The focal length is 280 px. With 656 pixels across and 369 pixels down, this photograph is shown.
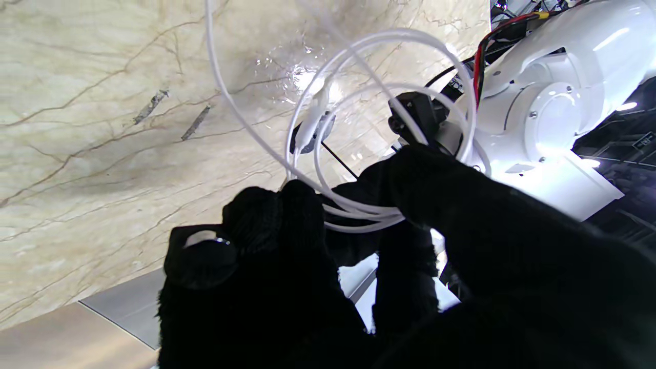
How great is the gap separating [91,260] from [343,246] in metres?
0.335

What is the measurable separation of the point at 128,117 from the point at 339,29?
0.813ft

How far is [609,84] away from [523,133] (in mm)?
82

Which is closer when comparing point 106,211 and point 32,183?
point 32,183

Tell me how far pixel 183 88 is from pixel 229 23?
71mm

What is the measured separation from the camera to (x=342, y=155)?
703 millimetres

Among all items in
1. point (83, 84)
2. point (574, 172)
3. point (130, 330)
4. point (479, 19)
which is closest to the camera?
point (83, 84)

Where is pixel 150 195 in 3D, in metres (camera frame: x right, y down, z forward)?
(-0.209, 0.012, 0.330)

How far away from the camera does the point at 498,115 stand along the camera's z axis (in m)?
0.247

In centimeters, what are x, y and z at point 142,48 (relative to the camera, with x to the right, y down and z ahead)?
(-13.7, -10.1, 20.5)

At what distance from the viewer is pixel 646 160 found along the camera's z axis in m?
3.600

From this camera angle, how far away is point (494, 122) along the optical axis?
0.814ft

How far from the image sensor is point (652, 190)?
338.8cm

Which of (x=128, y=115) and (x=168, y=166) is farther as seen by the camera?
(x=168, y=166)

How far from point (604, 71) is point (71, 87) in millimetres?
407

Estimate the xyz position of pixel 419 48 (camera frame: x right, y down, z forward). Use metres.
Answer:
(0.177, -0.263, 0.539)

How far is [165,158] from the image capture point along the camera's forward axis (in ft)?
0.998

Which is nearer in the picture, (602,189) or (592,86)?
(592,86)

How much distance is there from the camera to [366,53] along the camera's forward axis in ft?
1.385

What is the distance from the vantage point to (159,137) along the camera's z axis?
0.276 metres

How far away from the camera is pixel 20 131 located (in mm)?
190

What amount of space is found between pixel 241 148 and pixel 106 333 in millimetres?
349

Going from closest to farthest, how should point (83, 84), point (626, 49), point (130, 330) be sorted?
point (83, 84) → point (626, 49) → point (130, 330)
